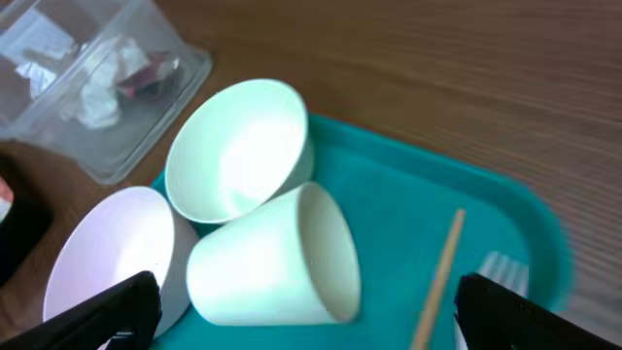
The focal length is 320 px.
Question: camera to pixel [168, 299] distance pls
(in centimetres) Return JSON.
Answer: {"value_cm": 20.7}

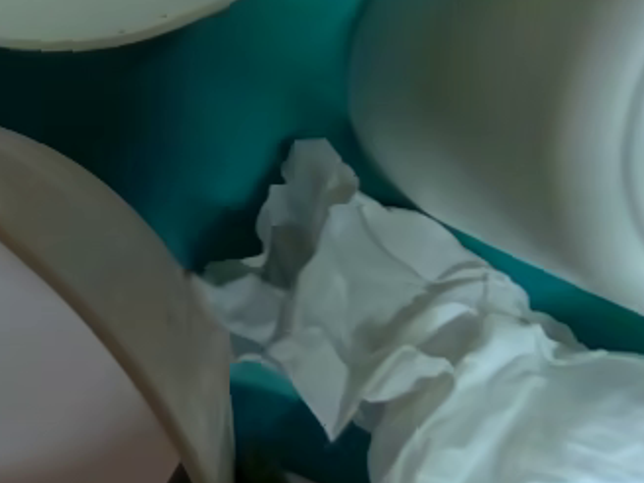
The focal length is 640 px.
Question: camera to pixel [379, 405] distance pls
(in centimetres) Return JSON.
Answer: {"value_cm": 14.4}

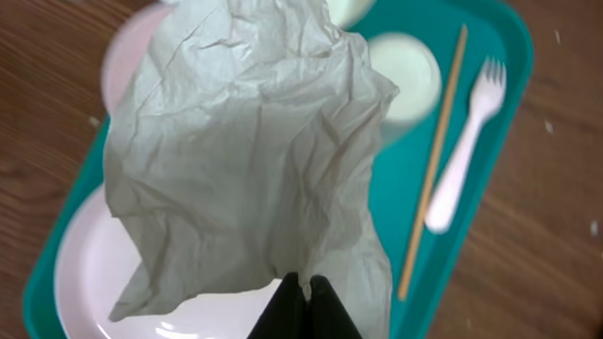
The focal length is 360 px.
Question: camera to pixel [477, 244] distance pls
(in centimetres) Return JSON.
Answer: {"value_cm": 31.0}

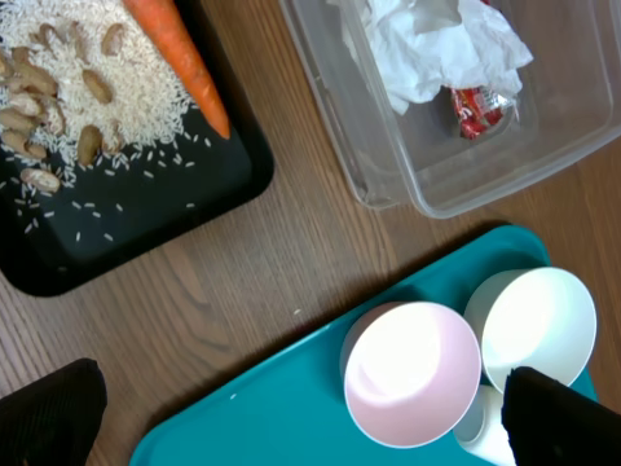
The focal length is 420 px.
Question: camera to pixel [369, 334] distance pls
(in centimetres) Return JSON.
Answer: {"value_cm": 35.6}

